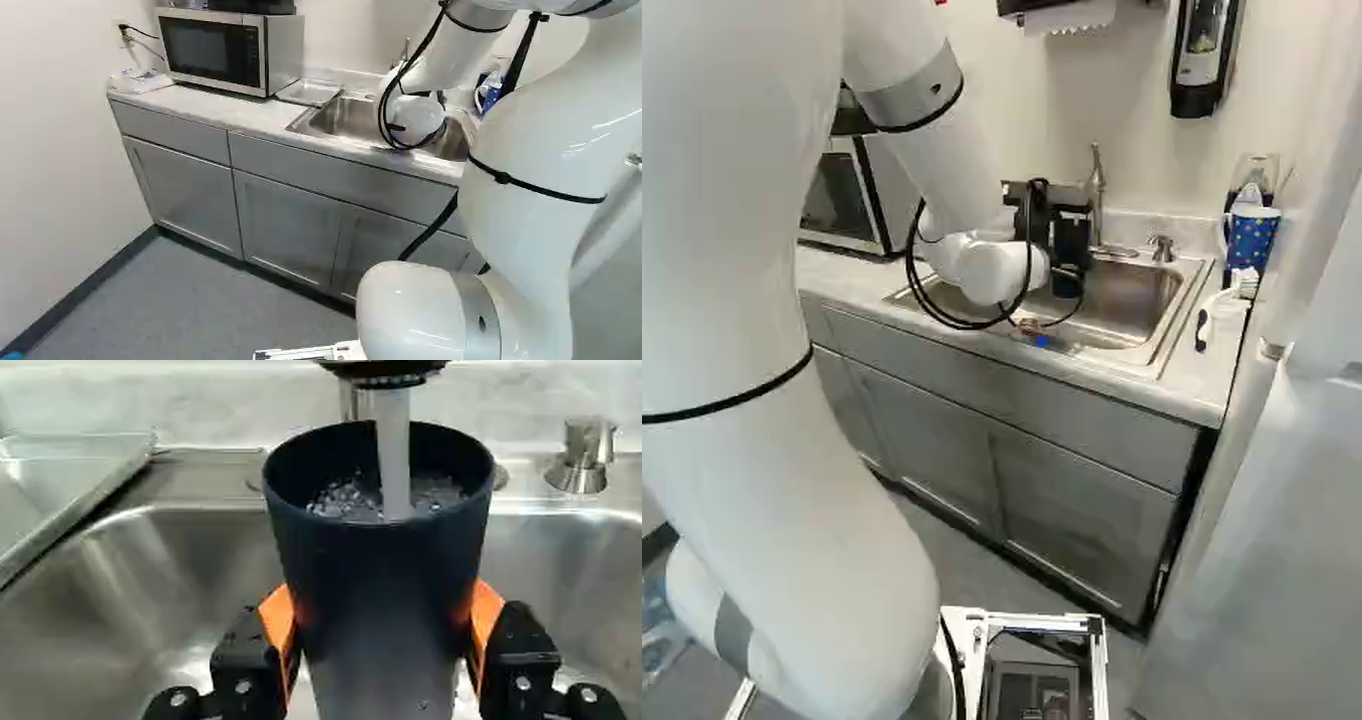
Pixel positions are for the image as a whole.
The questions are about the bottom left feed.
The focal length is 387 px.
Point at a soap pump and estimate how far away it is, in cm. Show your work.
Position in the image: (584, 455)
Opposite edges: (573, 492), (589, 417)
Size in pixels = sqrt((589 - 573)**2 + (492 - 417)**2) = 77 px
Actual size ~ 6.6 cm
Depth = focal length * actual size / size in pixels = 387 * 6.6 / 77 = 33.2 cm
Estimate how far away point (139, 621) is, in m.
0.412
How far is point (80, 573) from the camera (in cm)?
34.6
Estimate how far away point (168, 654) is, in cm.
43.1
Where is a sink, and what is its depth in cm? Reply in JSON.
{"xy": [621, 602], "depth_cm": 34.7}
